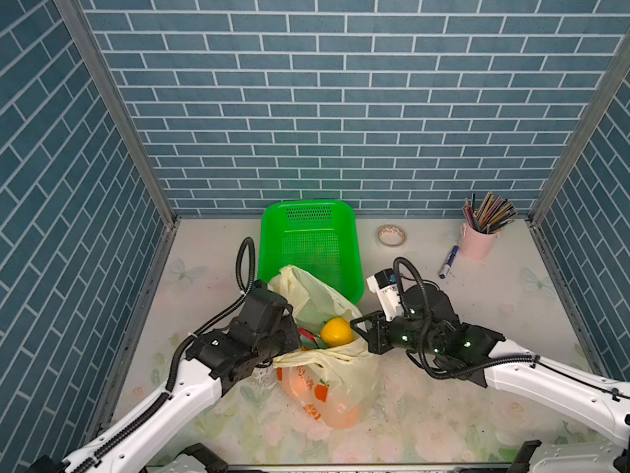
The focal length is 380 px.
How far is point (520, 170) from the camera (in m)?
1.14
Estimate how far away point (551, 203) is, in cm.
120.2
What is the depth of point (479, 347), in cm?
58.4
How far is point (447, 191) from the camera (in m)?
1.19
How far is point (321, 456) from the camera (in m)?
0.80
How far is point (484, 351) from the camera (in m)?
0.57
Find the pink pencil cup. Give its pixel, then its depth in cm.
(475, 246), 109.9 cm
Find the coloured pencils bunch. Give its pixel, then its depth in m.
(493, 213), 1.063 m
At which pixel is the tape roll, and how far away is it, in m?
(391, 236), 1.181 m
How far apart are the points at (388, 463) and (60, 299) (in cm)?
74.7
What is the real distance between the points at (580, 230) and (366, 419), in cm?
76.7
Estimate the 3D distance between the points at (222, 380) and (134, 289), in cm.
68.6
